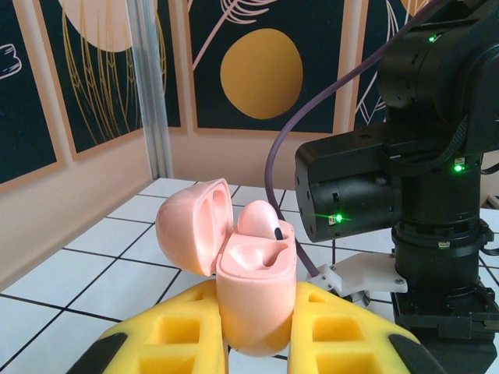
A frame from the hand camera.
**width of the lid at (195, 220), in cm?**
Looks like 2.3 cm.

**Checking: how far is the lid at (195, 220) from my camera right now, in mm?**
82 mm, roughly.

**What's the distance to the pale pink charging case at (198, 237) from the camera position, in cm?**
8.3 cm or so.

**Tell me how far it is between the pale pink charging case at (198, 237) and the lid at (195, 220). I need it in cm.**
Approximately 0.5 cm.

